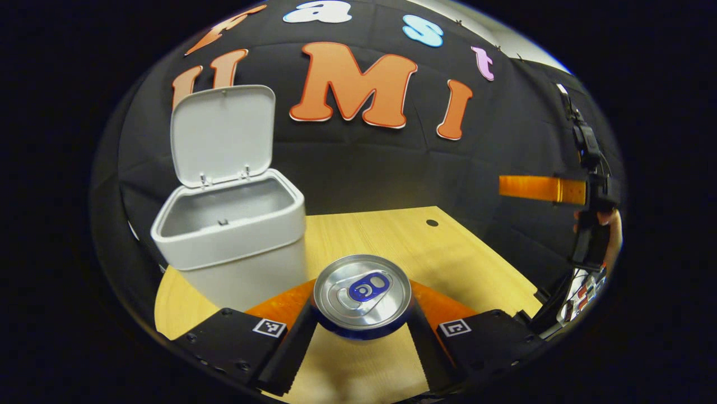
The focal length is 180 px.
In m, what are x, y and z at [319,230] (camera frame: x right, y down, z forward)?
(-0.145, 0.105, 0.637)

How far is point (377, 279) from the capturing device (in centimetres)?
10.9

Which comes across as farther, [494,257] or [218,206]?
[494,257]

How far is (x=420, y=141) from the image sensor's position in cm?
58.9

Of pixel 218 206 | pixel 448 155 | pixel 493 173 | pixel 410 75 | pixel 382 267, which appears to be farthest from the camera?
pixel 493 173

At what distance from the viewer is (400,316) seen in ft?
0.292

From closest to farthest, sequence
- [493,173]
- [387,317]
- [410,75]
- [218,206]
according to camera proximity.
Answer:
[387,317], [218,206], [410,75], [493,173]

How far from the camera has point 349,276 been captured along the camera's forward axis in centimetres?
11.2

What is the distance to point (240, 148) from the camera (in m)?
0.268

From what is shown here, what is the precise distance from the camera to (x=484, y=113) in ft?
1.769

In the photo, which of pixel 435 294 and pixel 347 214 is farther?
pixel 347 214

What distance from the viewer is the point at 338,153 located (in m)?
0.544

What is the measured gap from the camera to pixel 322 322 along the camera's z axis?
91 mm

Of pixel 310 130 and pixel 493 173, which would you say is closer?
pixel 310 130

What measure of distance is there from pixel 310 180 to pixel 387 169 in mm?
283

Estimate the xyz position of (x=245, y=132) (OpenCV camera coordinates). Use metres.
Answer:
(-0.211, -0.152, 0.255)

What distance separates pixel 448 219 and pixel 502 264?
36.2cm

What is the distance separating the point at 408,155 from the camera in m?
0.624

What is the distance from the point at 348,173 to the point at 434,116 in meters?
0.397

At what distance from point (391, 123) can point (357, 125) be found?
11.3 centimetres

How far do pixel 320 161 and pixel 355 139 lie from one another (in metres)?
0.136

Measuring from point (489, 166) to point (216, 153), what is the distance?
44.45 inches

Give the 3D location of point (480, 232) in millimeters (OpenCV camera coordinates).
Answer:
(755, 194, 909)
